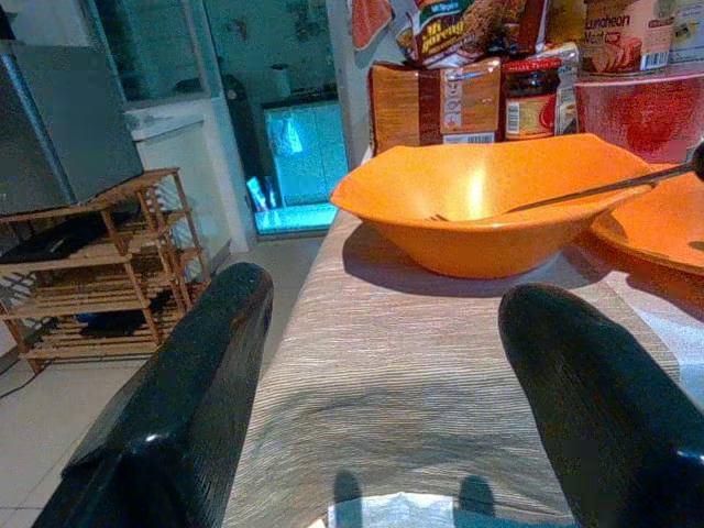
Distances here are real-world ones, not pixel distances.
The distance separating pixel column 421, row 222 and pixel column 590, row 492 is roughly 160mm.
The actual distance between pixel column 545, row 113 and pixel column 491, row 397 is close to 422mm.
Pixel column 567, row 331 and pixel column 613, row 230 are 250mm apart.
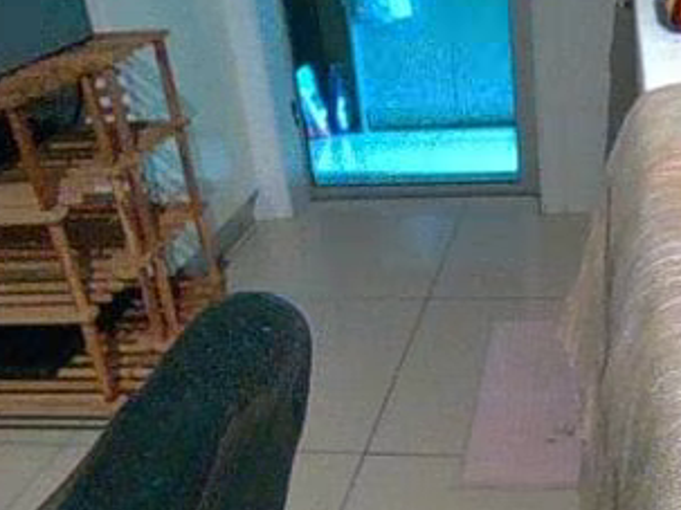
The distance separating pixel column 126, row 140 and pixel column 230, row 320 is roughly 1631mm.
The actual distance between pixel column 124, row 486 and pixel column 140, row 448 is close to 5mm.
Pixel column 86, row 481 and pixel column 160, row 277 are 1704mm apart.
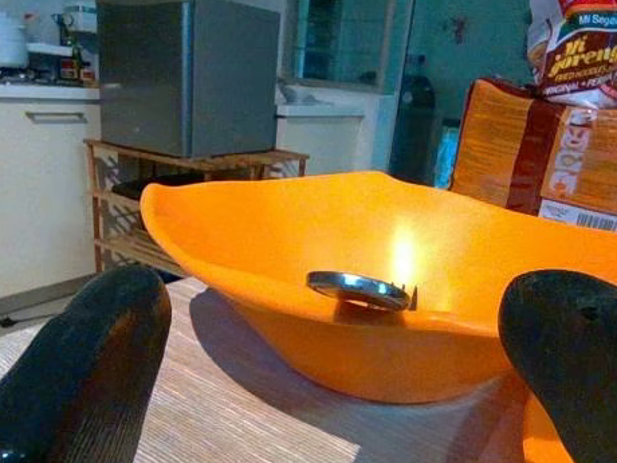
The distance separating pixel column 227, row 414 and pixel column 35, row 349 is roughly 126mm.
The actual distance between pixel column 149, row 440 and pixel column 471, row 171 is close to 440mm.
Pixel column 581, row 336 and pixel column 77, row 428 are 70mm apart.
